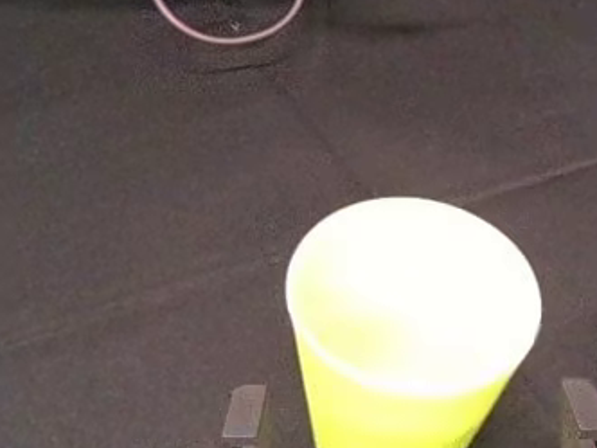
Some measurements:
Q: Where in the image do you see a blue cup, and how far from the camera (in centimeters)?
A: blue cup not visible
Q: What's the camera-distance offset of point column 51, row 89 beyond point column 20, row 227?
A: 7.1cm
